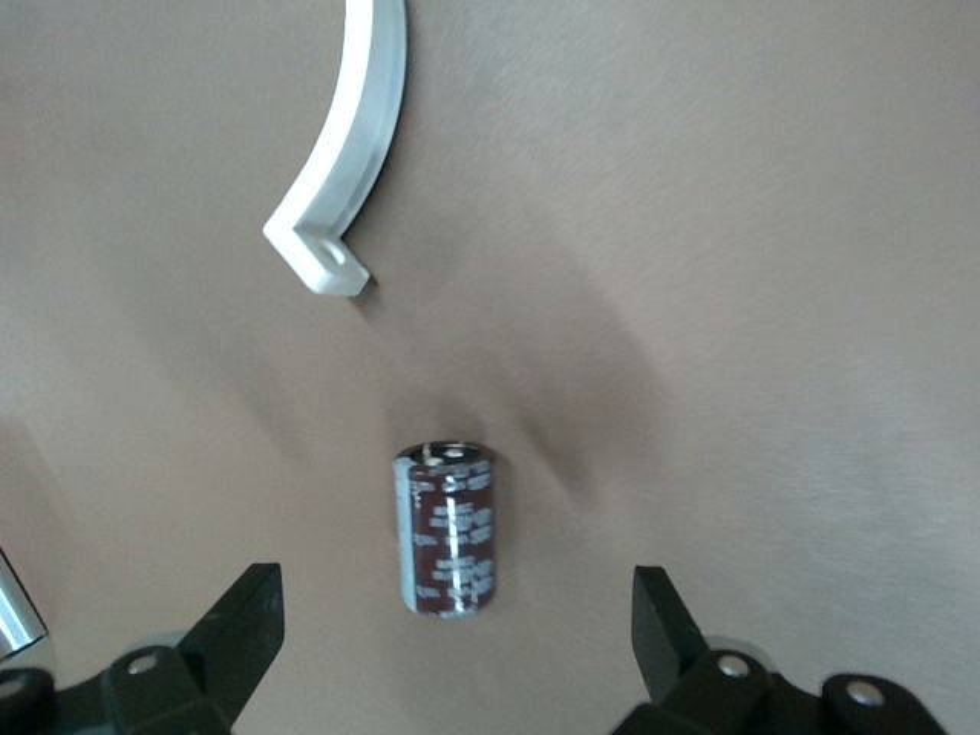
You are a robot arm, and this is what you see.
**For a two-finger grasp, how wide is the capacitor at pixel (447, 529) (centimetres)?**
Close to 2.8 centimetres.

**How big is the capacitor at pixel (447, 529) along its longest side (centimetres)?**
Best guess, 5.2 centimetres.

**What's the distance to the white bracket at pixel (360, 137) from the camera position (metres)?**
About 0.163 metres from the camera.

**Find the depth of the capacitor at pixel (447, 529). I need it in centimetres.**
Depth: 17.0 centimetres.

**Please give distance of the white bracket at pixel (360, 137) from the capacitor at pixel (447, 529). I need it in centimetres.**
About 11.2 centimetres, straight-line.

